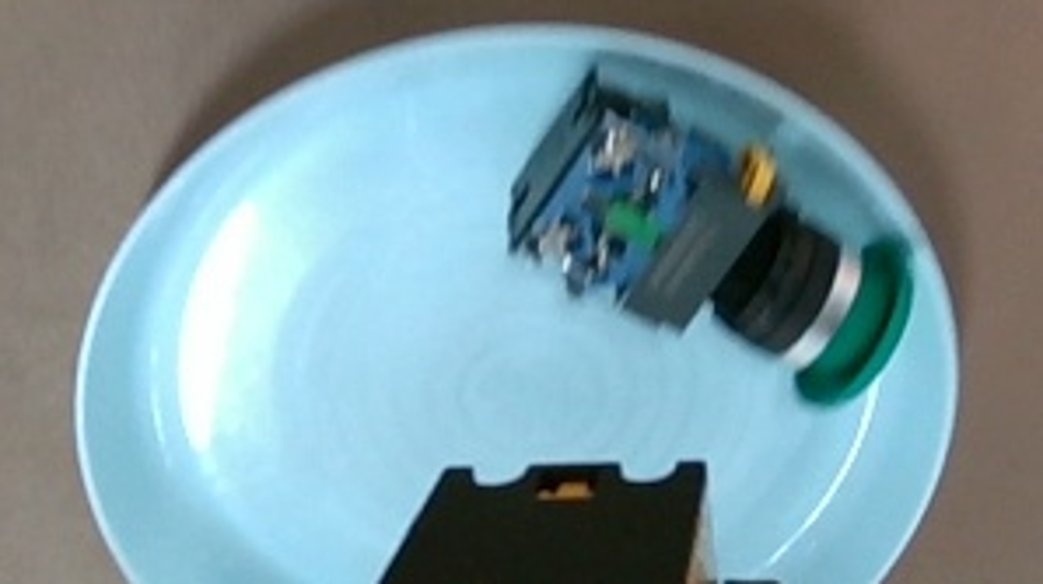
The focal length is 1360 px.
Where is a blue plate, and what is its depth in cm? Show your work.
Position in the image: (320, 323)
Endpoints: (78, 414), (945, 298)
Apparent size = √((945 - 78)² + (414 - 298)²) = 875 px
Physical size ≈ 17.9 cm
Distance from the camera = focal length · physical size / apparent size = 1360 · 17.9 / 875 = 27.8 cm
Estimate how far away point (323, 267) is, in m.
0.284
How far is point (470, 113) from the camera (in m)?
0.271
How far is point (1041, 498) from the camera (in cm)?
33.6
